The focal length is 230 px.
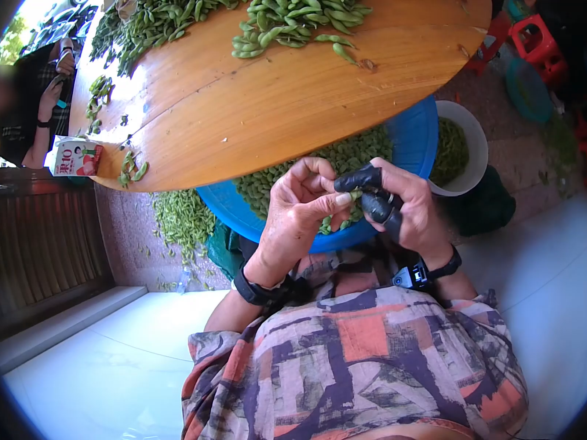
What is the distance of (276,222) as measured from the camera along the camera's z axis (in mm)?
239

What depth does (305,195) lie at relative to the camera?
0.865 ft

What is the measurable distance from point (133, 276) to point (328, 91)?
5.377 feet

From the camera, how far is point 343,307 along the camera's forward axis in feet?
0.834

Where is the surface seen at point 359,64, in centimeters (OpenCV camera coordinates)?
(7.7, -18.2, 20.9)

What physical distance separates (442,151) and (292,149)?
2.340 feet

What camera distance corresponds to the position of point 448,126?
617 millimetres

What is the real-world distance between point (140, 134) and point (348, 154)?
35.3 centimetres

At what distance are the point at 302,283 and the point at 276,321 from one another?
0.231 ft

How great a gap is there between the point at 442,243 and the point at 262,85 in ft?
0.933

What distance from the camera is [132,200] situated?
46.40 inches

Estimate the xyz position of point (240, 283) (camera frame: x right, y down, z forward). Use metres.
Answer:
(-0.068, 0.082, 0.278)

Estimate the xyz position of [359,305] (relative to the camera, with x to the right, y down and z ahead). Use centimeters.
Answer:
(7.8, 10.4, 24.9)

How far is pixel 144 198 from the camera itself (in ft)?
3.807

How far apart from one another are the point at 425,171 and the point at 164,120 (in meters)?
0.383

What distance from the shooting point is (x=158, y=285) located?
1223 mm

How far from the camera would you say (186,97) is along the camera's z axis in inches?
9.91

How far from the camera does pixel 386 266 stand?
0.321 metres
